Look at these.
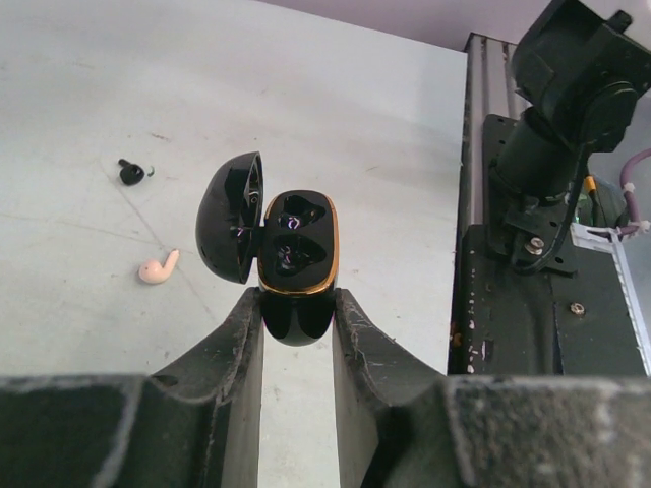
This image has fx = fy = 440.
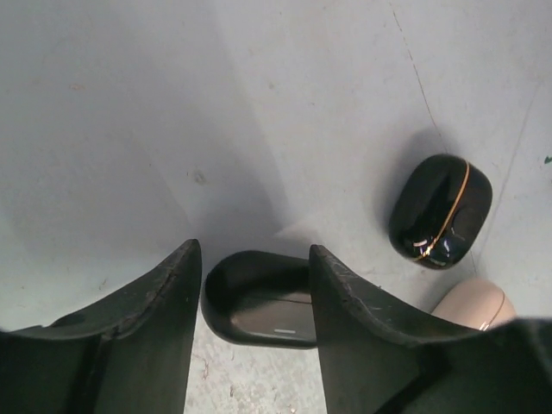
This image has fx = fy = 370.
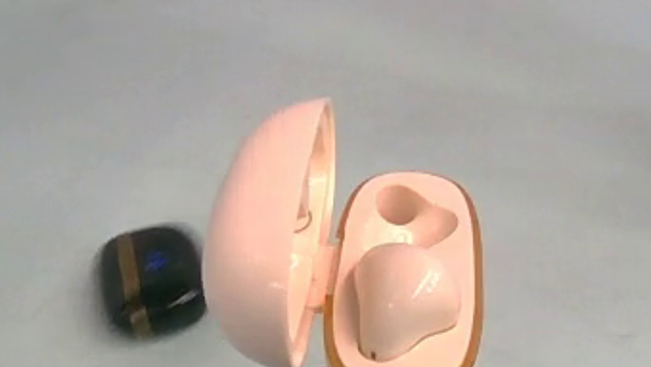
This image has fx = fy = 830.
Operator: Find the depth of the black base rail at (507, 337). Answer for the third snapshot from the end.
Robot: 298 mm
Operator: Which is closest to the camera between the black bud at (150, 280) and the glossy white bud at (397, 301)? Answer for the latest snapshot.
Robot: The glossy white bud
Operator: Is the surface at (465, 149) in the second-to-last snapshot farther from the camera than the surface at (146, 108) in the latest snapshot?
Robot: Nope
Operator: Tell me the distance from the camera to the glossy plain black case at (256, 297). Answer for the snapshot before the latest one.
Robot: 143 mm
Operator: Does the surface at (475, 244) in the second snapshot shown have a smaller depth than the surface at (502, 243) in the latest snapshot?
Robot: Yep
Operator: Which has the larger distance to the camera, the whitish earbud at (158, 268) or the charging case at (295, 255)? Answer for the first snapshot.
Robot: The whitish earbud
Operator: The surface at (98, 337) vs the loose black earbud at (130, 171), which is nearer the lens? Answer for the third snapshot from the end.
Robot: The surface at (98, 337)
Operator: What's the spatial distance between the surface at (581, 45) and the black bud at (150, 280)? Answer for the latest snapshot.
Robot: 288 mm
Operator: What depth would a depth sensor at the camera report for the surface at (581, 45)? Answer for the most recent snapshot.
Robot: 481 mm
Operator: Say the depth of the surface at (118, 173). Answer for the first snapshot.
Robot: 345 mm
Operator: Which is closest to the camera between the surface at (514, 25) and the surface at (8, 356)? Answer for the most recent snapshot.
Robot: The surface at (8, 356)
